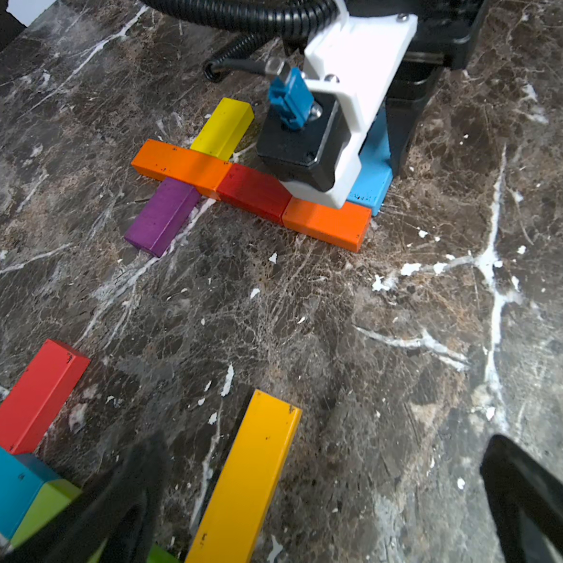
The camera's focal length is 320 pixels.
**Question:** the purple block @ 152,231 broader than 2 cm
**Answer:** yep

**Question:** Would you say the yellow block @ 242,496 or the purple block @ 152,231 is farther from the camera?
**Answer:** the purple block

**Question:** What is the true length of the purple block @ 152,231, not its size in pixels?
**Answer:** 6.0 cm

